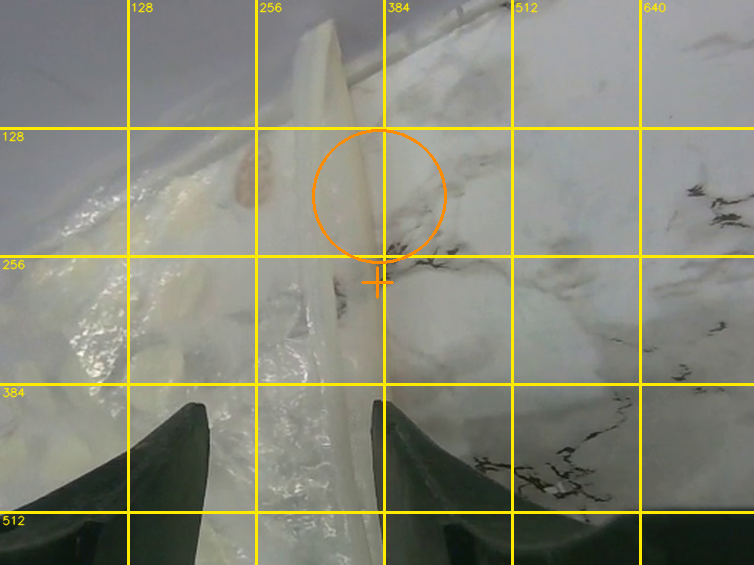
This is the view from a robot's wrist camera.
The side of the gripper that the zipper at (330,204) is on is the right.
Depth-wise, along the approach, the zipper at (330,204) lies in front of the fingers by 3.8 in.
